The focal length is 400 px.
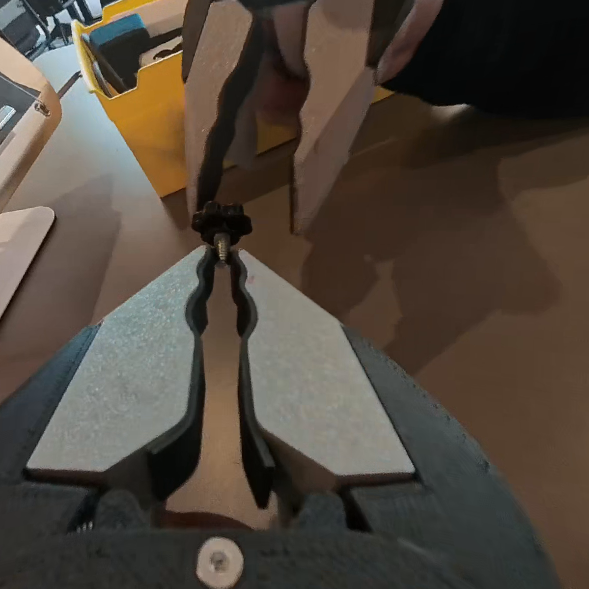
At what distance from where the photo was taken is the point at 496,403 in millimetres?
190

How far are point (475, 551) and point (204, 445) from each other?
152 mm

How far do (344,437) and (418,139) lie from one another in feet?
0.964

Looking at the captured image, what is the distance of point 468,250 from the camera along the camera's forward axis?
0.245 meters

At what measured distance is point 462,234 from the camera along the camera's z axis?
253 mm

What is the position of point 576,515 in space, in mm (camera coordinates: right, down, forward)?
(97, 78, 163)

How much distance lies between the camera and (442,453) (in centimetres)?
7.3

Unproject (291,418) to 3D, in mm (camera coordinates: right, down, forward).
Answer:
(-2, 23, 74)

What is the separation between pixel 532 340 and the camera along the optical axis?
0.678ft

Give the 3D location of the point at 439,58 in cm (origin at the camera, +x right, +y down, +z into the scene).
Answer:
(8.4, -14.4, 25.9)

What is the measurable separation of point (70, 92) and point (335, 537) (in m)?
0.665

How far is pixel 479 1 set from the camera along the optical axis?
24.2cm

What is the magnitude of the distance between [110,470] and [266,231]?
0.232 metres

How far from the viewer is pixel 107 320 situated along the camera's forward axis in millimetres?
90

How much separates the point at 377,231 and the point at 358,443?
20.7cm

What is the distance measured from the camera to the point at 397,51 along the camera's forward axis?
0.798 ft

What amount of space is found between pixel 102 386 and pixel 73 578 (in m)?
0.035

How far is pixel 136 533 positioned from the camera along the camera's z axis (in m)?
0.050
